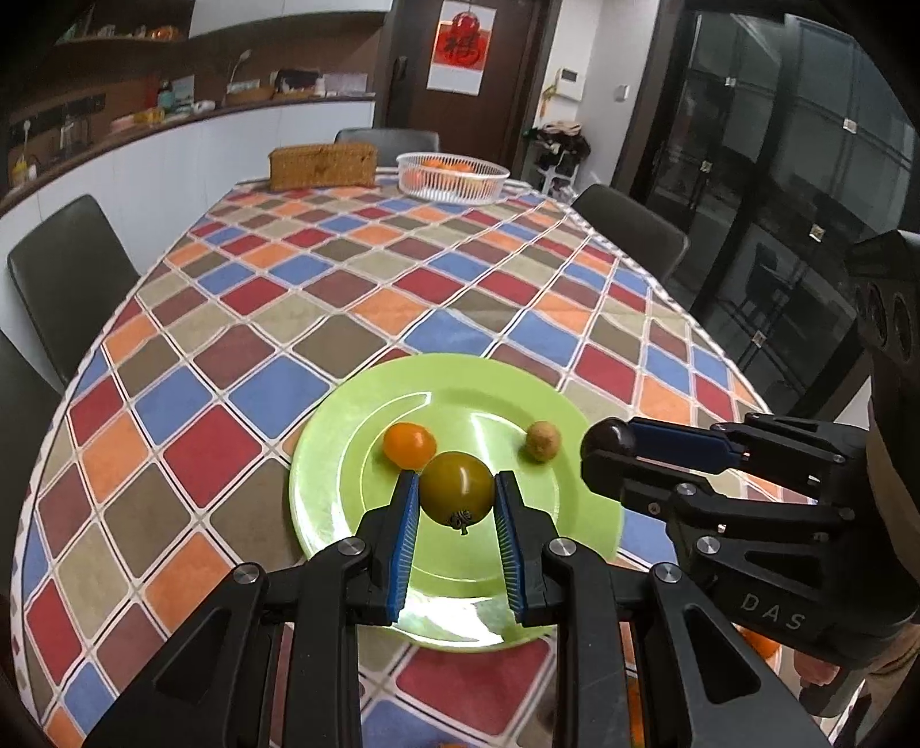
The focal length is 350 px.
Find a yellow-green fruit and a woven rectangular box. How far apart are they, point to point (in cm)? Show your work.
Yellow-green fruit: pixel (455, 484), depth ≈ 11.0 cm
Woven rectangular box: pixel (333, 164), depth ≈ 63.3 cm
Offset in the image plane ≈ 59.6 cm
Depth offset = 63.3 - 11.0 = 52.3 cm
Total distance = √(offset in the image plane² + depth offset²) = √(59.6² + 52.3²) = 79.3 cm
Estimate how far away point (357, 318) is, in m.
0.336
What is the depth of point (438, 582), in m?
0.176
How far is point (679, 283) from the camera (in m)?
1.376
